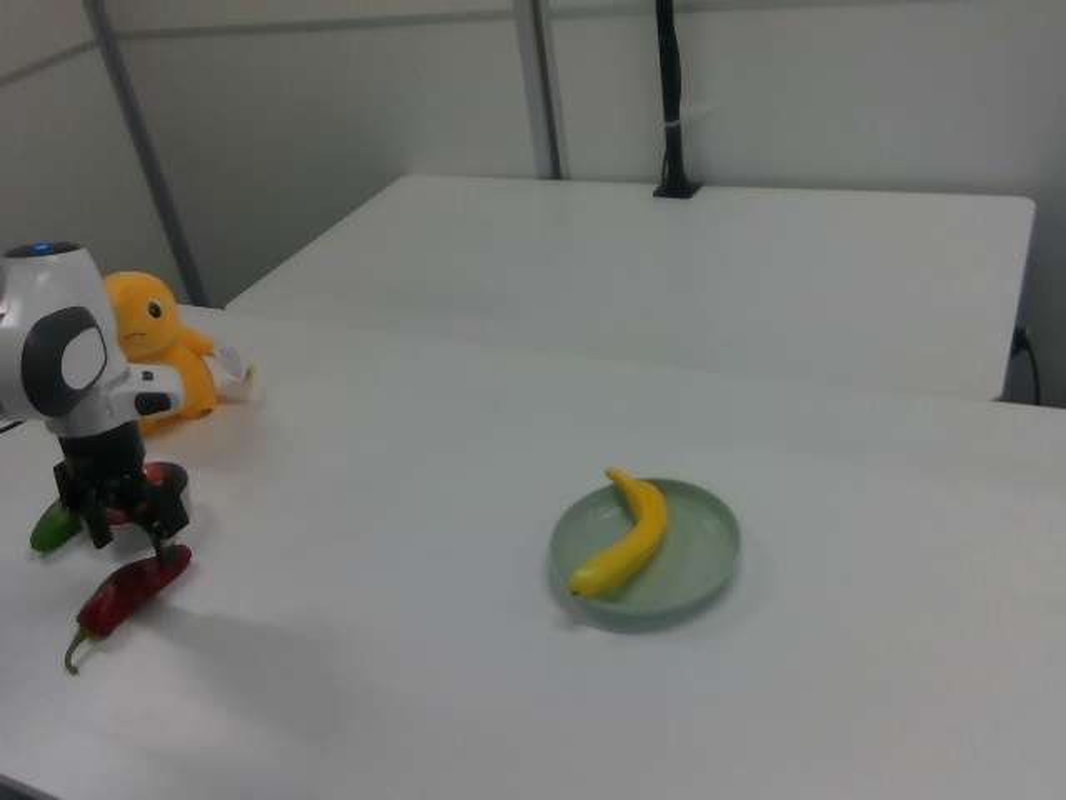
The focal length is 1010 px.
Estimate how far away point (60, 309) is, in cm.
88.7
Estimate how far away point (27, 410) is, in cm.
85.9
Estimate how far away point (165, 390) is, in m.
0.99
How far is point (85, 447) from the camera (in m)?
0.98
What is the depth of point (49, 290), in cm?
88.6
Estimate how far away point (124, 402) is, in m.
0.98
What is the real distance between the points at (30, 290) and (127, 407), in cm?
15.1
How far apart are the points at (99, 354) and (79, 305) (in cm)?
4.7
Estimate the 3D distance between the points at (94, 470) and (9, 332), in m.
0.20
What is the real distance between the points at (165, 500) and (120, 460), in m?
0.06
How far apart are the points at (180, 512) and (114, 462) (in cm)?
8.5
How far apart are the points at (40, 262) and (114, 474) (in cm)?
22.5
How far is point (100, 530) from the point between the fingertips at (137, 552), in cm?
4.8
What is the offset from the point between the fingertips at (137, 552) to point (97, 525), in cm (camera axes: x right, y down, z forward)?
-4.4, -2.9, 0.1
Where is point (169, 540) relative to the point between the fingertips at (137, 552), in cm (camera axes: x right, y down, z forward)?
4.6, -1.7, -3.4
